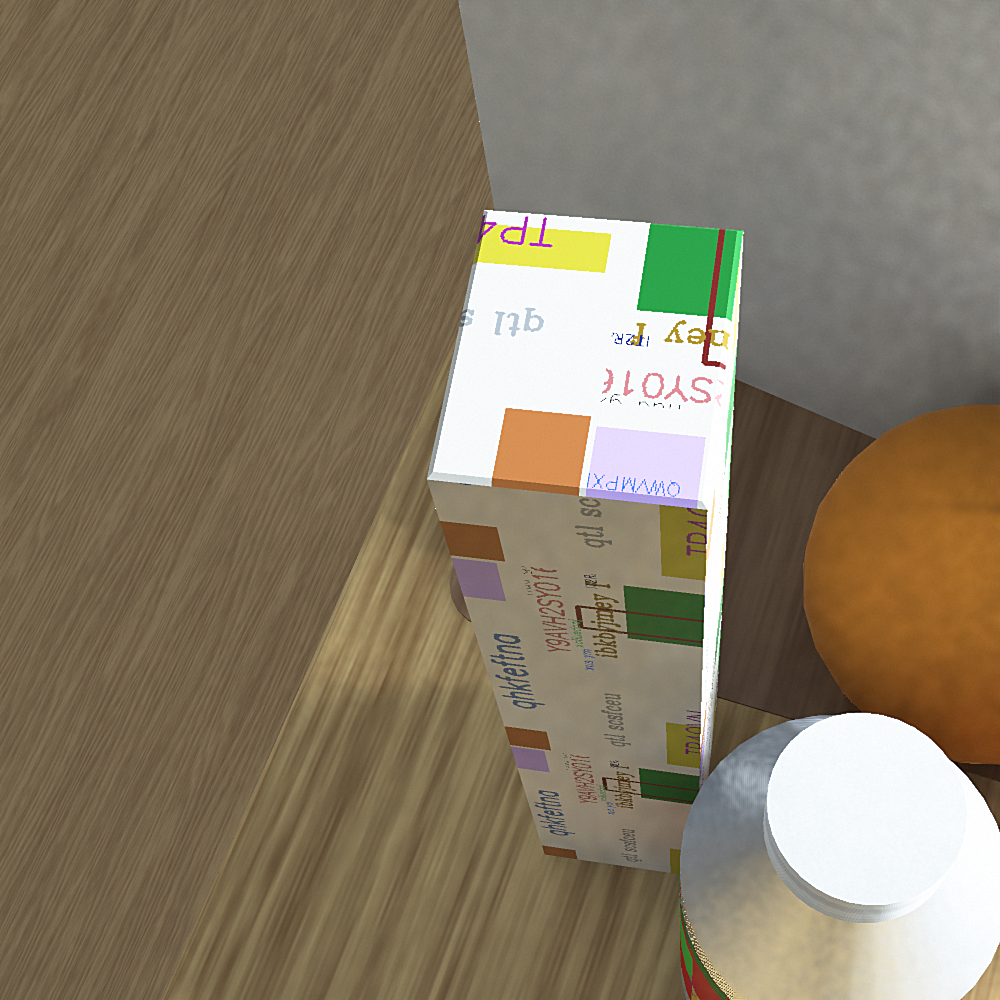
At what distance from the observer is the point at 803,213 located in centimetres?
35.4

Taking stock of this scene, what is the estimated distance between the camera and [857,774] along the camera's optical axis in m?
0.25

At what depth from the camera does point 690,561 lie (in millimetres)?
213

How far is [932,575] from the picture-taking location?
326mm

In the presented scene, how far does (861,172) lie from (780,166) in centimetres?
2.0

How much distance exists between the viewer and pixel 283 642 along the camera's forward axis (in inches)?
44.52

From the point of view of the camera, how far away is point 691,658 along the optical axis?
0.25 meters

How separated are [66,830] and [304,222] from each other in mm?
515

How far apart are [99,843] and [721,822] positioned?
880 mm

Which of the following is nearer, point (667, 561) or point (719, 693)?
point (667, 561)

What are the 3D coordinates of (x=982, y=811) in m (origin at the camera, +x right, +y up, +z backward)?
(0.084, -0.054, -0.278)

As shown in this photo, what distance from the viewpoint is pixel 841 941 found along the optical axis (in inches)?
10.05

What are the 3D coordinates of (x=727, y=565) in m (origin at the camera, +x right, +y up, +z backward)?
(0.058, -0.017, -0.407)

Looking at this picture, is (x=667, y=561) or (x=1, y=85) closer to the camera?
(x=667, y=561)

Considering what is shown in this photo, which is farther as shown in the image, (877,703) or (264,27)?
(264,27)

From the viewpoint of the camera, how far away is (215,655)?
1.13m

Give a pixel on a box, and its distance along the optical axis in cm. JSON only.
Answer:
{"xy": [596, 513], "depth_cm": 20.5}

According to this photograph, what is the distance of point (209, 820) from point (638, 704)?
85.8 centimetres
